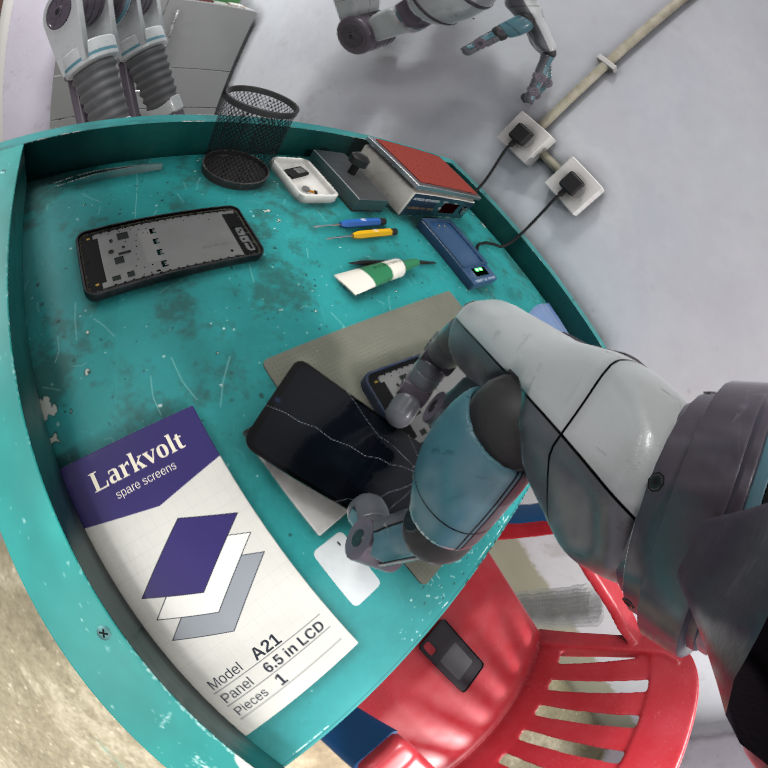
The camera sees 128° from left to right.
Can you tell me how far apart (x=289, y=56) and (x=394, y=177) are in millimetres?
1013

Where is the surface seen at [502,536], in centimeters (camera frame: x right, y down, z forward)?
(23.1, 29.8, 59.7)

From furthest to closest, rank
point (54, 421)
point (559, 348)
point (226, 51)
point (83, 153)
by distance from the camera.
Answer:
1. point (226, 51)
2. point (83, 153)
3. point (54, 421)
4. point (559, 348)

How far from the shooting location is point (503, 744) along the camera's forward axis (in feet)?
1.20

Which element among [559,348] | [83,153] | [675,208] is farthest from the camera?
[675,208]

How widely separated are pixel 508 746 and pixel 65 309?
2.938ft

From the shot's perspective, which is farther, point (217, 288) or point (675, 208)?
point (675, 208)

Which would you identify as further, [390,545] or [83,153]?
[83,153]

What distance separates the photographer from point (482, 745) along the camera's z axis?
38.1 cm

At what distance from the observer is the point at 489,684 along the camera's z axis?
1.573 ft

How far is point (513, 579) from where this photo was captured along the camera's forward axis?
100.3cm

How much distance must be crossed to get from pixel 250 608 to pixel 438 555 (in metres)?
0.11

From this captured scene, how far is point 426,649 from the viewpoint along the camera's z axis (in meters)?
0.47

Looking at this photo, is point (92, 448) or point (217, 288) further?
point (217, 288)

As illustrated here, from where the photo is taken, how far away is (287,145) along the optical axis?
0.37 meters

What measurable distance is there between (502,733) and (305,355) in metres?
0.79

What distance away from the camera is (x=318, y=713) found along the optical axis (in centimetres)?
13.6

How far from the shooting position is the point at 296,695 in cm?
13.2

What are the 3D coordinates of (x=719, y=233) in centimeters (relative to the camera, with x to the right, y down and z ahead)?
(60.7, -27.2, 36.2)

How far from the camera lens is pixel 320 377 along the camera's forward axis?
0.710 ft

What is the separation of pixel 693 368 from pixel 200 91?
198.2cm

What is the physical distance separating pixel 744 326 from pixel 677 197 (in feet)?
0.90

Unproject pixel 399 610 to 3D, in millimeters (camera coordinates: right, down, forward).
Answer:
(11, 155, 199)
